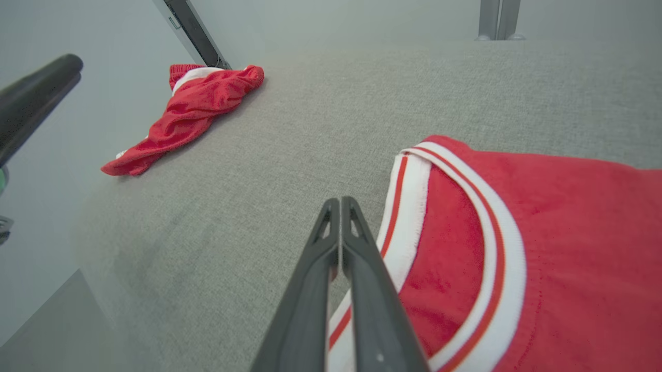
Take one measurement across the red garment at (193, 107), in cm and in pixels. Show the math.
Real size ≈ 23.6 cm
Edge pixels: (108, 174), (241, 70)
Size in the image = √((241 - 108)² + (174 - 70)²) = 169 px
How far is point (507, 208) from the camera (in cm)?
12.4
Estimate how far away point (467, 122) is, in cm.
20.6
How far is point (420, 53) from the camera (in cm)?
31.4
